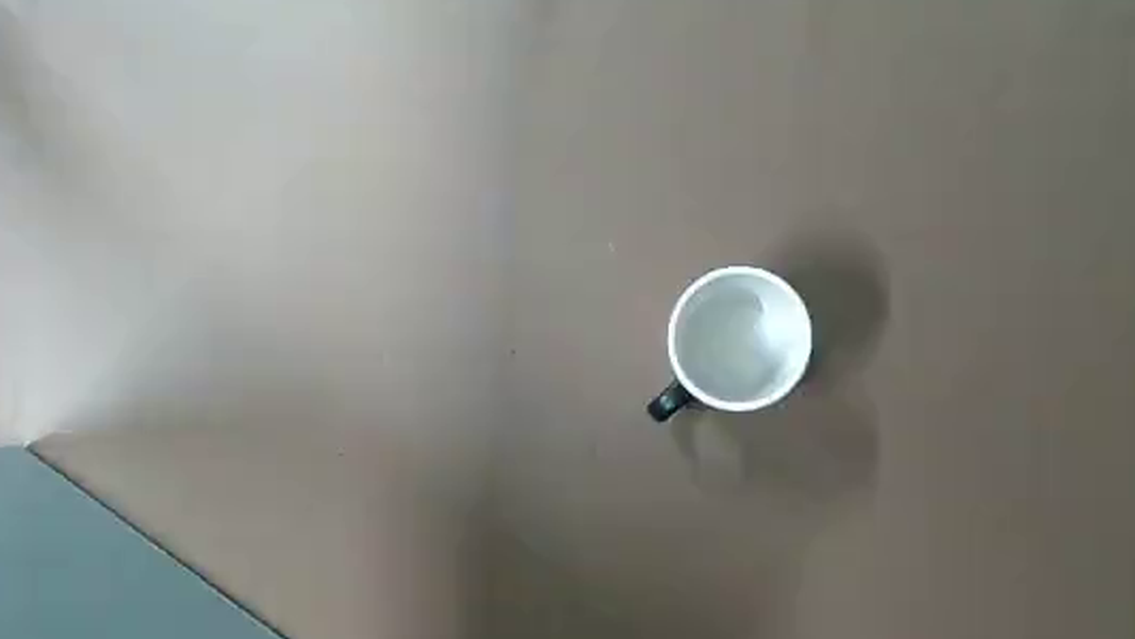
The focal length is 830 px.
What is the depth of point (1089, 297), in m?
0.62
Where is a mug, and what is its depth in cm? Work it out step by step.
Location: (739, 335)
Edge pixels: (729, 267), (729, 410)
Size in pixels = 410 - 267 = 143 px
Physical size ≈ 9.9 cm
Distance = focal length × physical size / size in pixels = 830 × 9.9 / 143 = 57.5 cm
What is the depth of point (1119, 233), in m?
0.62
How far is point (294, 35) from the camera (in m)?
0.62
